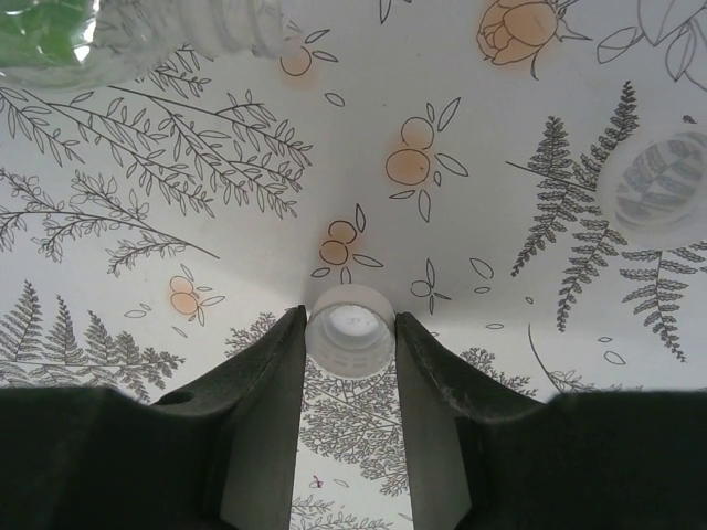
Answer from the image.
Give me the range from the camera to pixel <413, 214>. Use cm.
13.5cm.
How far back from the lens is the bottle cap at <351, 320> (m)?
0.152m.
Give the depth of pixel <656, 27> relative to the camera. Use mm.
106mm.
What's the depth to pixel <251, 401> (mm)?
72mm.
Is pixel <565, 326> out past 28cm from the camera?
Nope.
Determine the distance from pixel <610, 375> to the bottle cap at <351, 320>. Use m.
0.095m.
